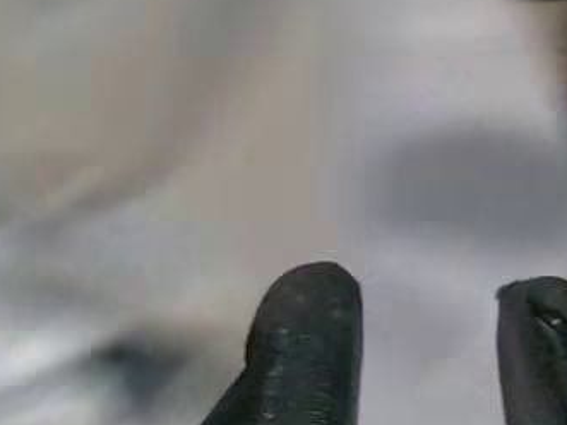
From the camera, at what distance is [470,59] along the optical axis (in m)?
0.35

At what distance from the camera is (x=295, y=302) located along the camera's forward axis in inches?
3.20

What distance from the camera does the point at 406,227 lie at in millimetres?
263

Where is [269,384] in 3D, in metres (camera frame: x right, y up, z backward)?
(-0.001, -0.017, -0.068)

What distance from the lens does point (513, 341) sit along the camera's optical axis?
0.08m

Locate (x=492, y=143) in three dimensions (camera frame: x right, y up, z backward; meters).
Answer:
(0.089, 0.029, -0.290)

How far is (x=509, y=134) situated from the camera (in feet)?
0.96

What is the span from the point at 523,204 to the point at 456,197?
26 millimetres

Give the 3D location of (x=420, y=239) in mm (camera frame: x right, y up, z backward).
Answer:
(51, -10, -257)

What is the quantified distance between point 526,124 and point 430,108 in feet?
0.15

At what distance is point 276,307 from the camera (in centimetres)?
8.0

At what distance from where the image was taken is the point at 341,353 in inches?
2.93

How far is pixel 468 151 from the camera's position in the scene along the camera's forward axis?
29.0cm

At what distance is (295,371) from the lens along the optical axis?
6.9 centimetres

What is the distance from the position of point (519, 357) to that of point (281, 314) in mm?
29
